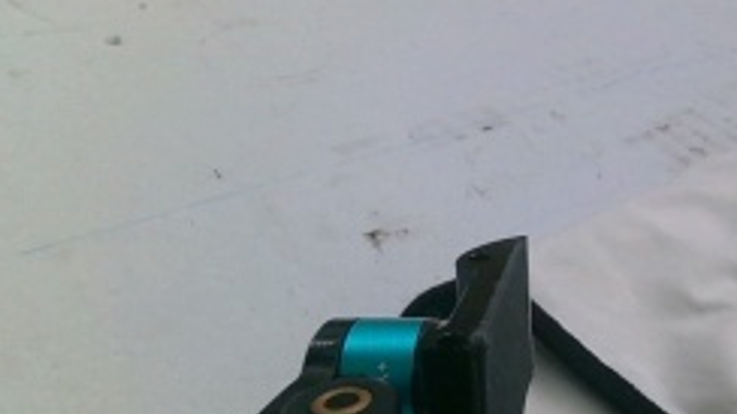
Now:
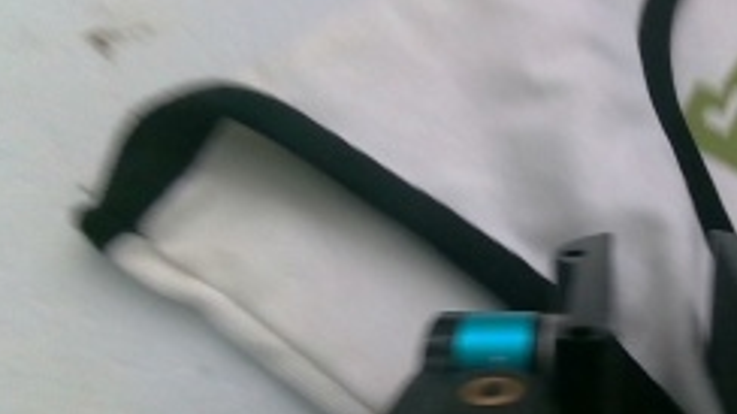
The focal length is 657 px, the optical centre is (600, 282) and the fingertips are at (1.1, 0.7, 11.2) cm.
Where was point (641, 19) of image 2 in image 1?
out of view
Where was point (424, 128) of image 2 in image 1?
[610, 322]
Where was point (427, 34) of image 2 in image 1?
[614, 255]
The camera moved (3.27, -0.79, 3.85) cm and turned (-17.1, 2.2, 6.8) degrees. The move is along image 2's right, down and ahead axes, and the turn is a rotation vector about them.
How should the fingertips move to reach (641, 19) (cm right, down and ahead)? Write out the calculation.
In image 1: out of view, so can't triangulate
Depth ≈ 17.2 cm
Right of the camera = (x − centre x) × depth / focal length = (641 − 600) × 17.2 / 657 = 1.1 cm
Down from the camera = (y − centre y) × depth / focal length = (19 − 282) × 17.2 / 657 = -6.9 cm
Offset = (right, down, depth) − fingertips = (1.1, -6.9, 17.2) − (1.1, 0.7, 11.2) = (0.0, -7.6, 6.0) cm
Would the fingertips close on that exact spot? no
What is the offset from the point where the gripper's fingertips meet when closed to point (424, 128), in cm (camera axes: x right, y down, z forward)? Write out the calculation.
In image 1: (610, 322)
Lens distortion: small
Corrected for the turn = (610, 322) rotated by (17.1, -2.2, -6.8) degrees = (577, 123)
Disparity in x = 577 − 424 = 153 px
Pixels from centre = 577 − 600 = -23 px
Depth = (focal length × move right − pixels from centre × move ahead) / disparity = (657 × 3.27 − (-23) × 3.85) / 153 = (2148.39 − (-88.55)) / 153 = 2236.94 / 153 = 14.6 cm
Right of the camera = (x − centre x) × depth / focal length = (424 − 600) × 14.6 / 657 = -3.9 cm
Down from the camera = (y − centre y) × depth / focal length = (128 − 282) × 14.6 / 657 = -3.4 cm
Offset = (right, down, depth) − fingertips = (-3.9, -3.4, 14.6) − (1.1, 0.7, 11.2) = (-5.0, -4.1, 3.4) cm
Would the fingertips close on that exact spot? no
